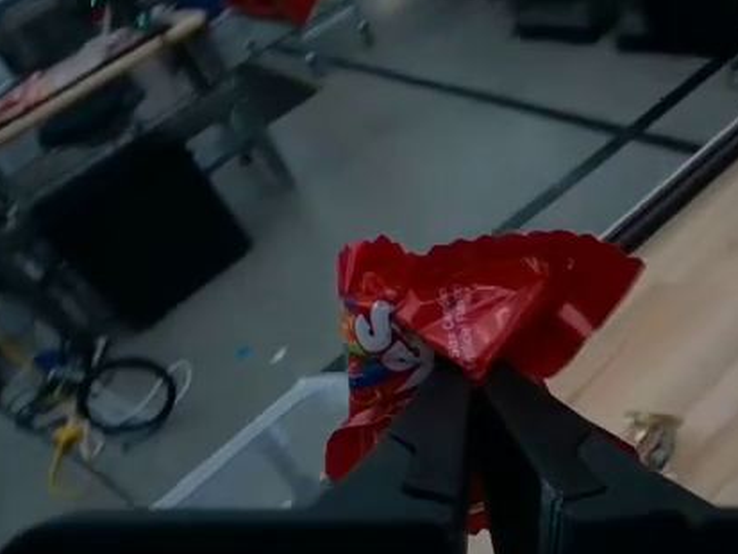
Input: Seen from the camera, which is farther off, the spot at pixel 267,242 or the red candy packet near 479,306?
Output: the spot at pixel 267,242
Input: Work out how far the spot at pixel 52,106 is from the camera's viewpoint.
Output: 218 cm
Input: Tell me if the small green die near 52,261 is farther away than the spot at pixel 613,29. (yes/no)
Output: No small green die in view, so I can't say.
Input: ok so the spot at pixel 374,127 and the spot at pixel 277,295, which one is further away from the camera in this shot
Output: the spot at pixel 374,127
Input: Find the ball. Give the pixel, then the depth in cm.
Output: I can't see the ball here.
